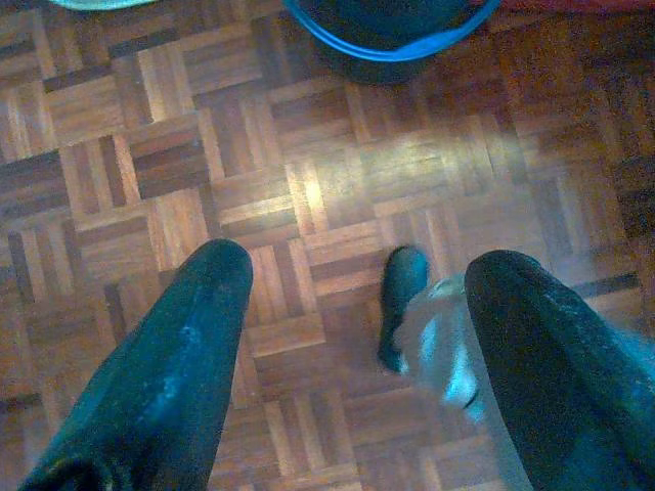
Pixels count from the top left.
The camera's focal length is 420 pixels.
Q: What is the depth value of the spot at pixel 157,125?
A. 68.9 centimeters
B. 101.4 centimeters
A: A.
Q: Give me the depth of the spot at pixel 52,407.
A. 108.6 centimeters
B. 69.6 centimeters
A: B.
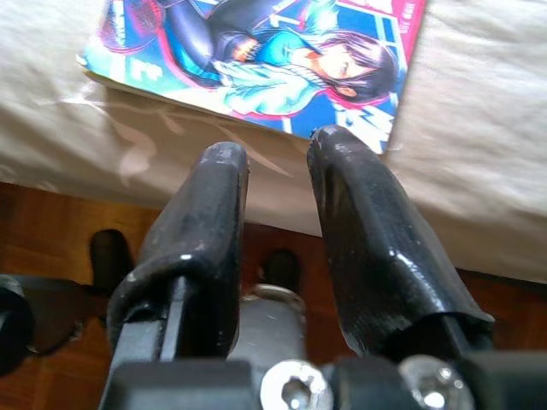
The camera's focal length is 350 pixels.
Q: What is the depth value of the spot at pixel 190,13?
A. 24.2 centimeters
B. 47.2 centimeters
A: A.
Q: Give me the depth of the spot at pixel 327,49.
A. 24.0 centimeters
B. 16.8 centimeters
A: A.
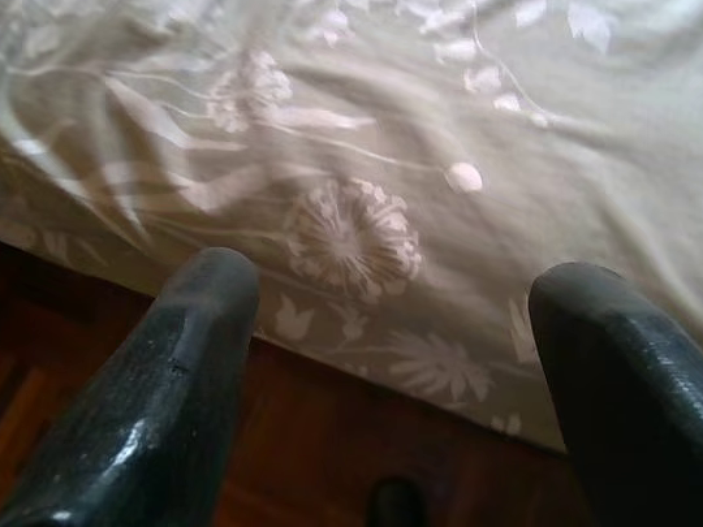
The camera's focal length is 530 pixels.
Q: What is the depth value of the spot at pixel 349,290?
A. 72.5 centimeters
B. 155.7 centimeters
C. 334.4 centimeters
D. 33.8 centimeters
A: D.
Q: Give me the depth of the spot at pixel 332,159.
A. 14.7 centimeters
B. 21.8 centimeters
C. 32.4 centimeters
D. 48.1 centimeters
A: C.
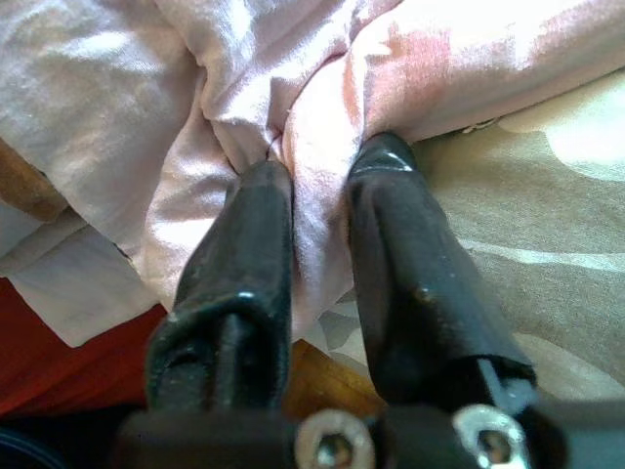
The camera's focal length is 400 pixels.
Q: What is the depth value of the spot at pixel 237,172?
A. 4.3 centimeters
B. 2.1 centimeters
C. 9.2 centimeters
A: C.
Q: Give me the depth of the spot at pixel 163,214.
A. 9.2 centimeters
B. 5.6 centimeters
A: A.
